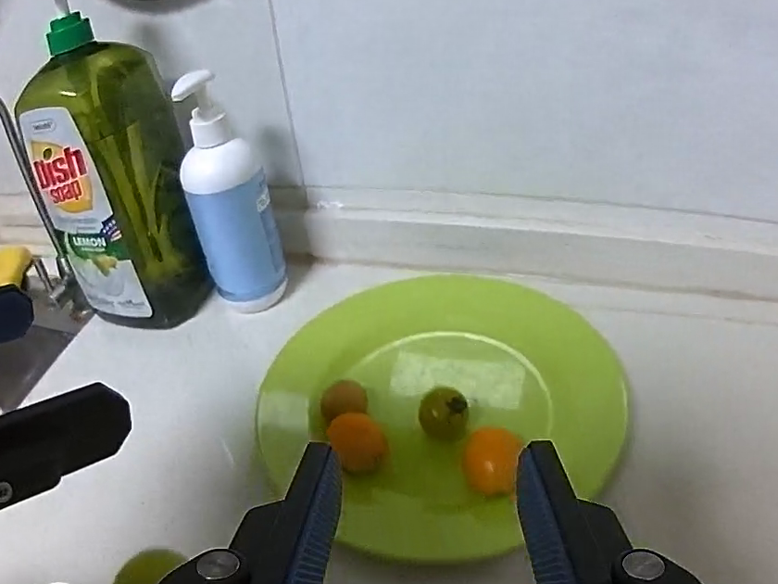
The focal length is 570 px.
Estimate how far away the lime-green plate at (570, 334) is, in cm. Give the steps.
Physical size ≈ 21.9 cm
Opposite edges: (255, 418), (630, 418)
Size in pixels = 630 − 255 = 375 px
Depth = focal length × physical size ÷ size in pixels = 570 × 21.9 ÷ 375 = 33.3 cm
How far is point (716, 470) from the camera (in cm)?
29.2
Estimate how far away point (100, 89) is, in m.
0.31
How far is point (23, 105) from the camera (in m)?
0.31
